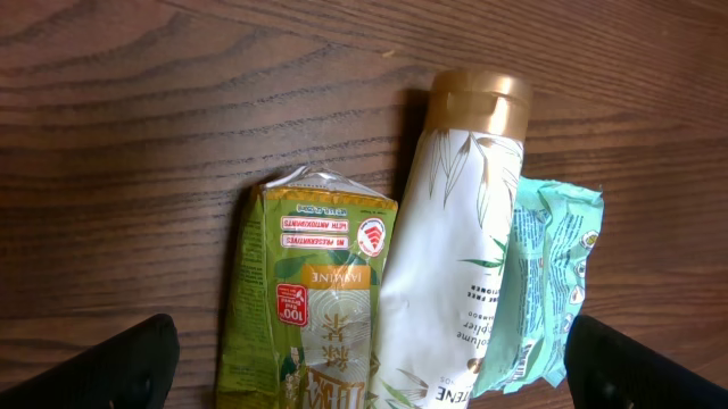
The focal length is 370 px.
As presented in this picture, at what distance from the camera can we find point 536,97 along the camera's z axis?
0.772ft

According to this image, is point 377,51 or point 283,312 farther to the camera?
point 377,51

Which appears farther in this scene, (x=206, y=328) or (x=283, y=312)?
(x=206, y=328)

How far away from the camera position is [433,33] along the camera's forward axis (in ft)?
0.66

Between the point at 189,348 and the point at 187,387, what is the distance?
1.7cm

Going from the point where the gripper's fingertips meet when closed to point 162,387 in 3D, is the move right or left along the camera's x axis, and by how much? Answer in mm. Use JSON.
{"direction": "left", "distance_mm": 49}

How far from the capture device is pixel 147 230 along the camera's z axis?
148 millimetres

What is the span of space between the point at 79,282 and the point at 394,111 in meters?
0.16

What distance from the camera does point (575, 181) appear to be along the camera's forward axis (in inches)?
9.99

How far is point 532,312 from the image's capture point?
19.1 cm

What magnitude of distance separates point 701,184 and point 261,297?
0.39 m

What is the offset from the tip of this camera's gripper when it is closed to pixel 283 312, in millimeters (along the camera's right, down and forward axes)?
(-29, 5, 38)

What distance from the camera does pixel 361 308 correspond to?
135mm

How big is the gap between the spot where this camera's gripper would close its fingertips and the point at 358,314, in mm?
40

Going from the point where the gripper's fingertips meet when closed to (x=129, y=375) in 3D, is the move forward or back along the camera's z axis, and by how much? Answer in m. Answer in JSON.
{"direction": "back", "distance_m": 0.018}

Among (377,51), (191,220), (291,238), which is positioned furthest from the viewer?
(377,51)

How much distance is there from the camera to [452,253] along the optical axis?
162 mm

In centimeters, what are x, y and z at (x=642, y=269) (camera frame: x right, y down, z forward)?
(22.1, 5.1, 29.3)

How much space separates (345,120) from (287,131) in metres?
0.03

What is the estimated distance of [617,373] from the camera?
7.0 cm

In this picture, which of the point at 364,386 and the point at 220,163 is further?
the point at 220,163

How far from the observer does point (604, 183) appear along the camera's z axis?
0.27m

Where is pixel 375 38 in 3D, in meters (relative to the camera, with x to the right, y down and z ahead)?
(0.005, -0.085, 0.187)

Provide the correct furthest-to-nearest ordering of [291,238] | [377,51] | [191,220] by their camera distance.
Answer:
[377,51] → [191,220] → [291,238]

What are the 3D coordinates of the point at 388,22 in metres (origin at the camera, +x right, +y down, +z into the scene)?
(0.012, -0.095, 0.190)

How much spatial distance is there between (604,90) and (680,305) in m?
0.21

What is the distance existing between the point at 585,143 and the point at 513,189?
0.13 metres
